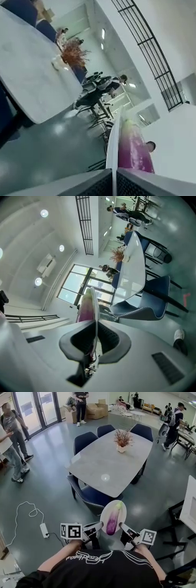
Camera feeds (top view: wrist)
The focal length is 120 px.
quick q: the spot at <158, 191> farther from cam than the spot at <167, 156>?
No
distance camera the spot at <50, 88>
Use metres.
It's 0.6 m away.
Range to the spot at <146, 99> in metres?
I'd say 5.1 m.
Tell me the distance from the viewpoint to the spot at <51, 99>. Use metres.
The depth is 0.6 m.
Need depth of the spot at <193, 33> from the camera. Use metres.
Depth: 4.1 m.
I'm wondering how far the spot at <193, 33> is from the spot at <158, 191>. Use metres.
They're about 6.5 m apart.
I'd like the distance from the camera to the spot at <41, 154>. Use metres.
Estimated at 1.3 m.
